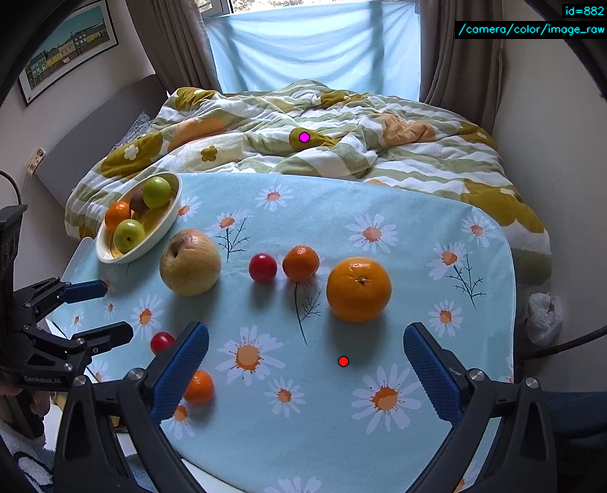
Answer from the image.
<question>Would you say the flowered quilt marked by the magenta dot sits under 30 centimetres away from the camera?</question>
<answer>nope</answer>
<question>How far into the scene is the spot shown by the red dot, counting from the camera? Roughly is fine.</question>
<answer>approximately 19 centimetres</answer>
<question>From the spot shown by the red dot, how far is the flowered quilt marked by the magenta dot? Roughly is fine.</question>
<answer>approximately 66 centimetres</answer>
